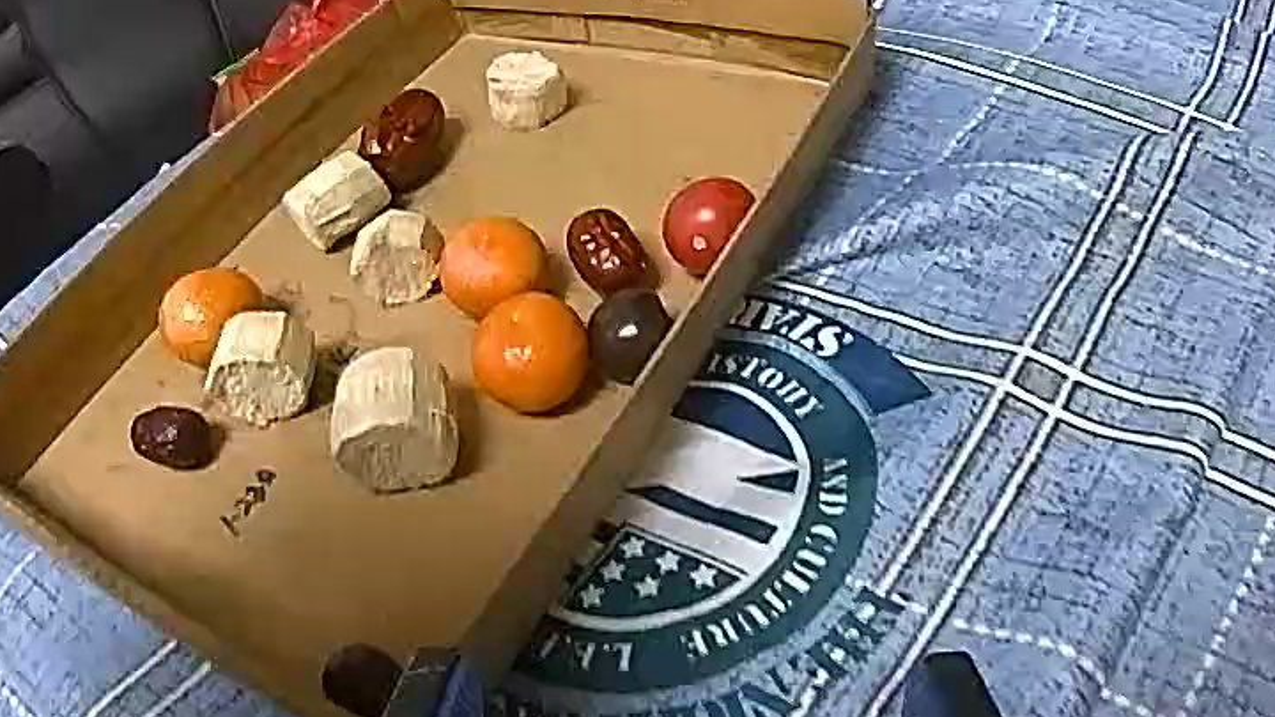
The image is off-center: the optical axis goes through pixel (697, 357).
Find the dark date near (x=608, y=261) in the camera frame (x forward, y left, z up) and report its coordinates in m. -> (0.330, 0.023, 0.040)
